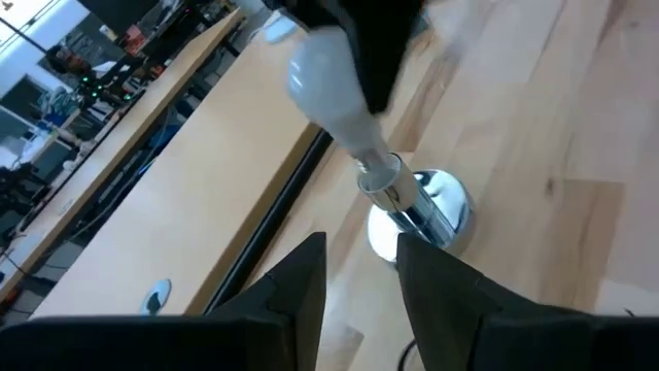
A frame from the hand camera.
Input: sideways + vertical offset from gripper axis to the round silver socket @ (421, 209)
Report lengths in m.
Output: right by 0.062, down by 0.054
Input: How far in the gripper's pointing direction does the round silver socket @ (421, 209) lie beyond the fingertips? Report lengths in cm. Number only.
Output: 15.4
